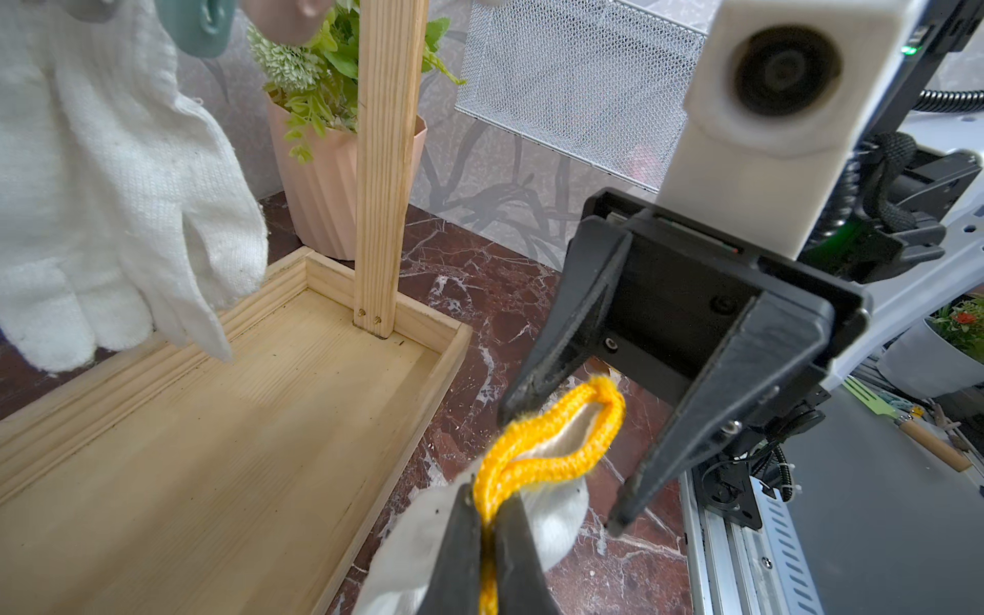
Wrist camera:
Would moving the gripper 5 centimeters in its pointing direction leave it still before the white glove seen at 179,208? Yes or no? Yes.
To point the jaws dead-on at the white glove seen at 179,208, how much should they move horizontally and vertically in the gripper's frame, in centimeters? 15.3 to the left and 5.2 up
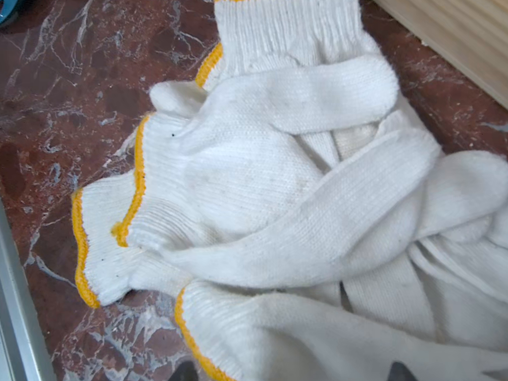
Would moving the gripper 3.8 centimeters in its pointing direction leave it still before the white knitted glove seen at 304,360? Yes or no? No.
